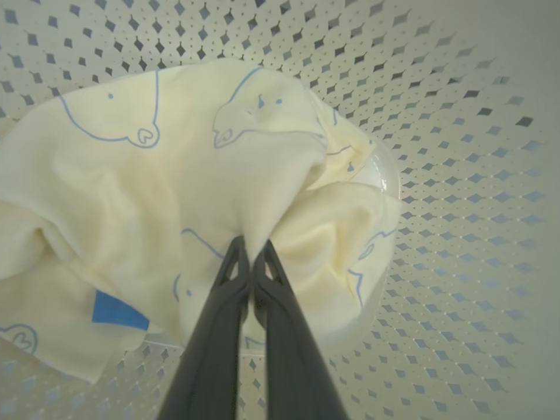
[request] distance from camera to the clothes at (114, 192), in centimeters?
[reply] about 15.3cm
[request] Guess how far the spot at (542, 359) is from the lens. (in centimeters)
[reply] about 12.8cm
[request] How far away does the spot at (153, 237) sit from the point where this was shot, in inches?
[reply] about 6.3in
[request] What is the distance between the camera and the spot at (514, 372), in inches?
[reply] about 5.3in
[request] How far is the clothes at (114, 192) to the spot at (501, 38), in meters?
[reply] about 0.199m
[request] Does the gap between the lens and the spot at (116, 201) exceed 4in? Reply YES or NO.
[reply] YES
